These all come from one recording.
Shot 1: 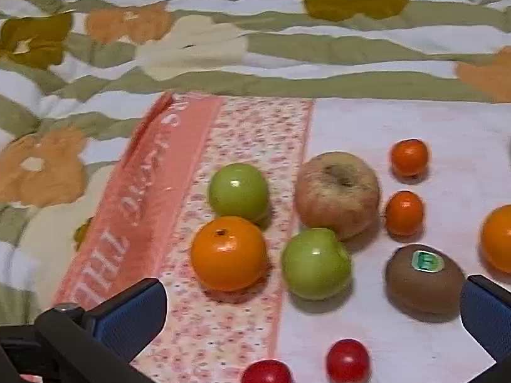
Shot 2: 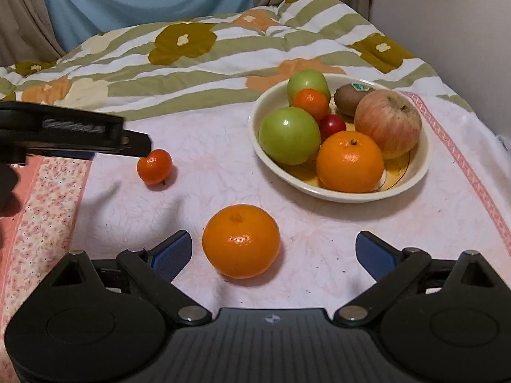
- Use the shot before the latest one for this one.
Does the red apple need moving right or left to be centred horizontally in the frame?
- Left.
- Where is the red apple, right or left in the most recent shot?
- Right.
